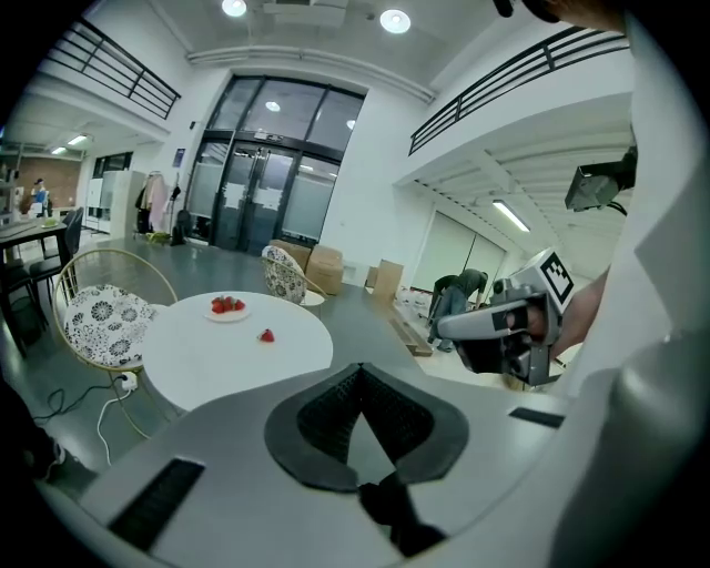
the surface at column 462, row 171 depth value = 223 cm
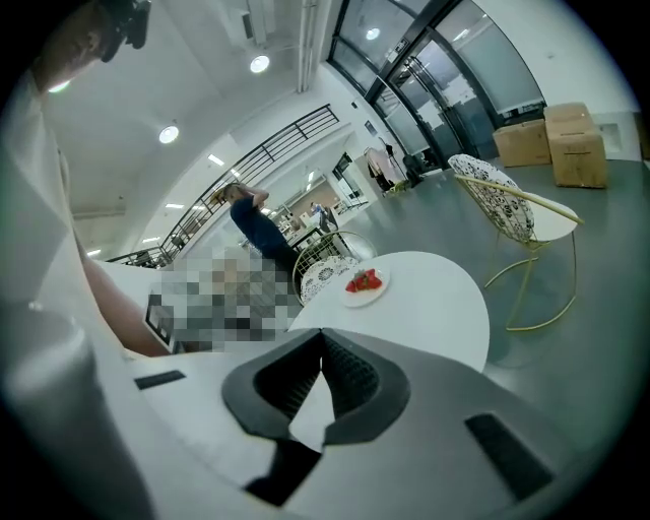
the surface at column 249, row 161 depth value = 414 cm
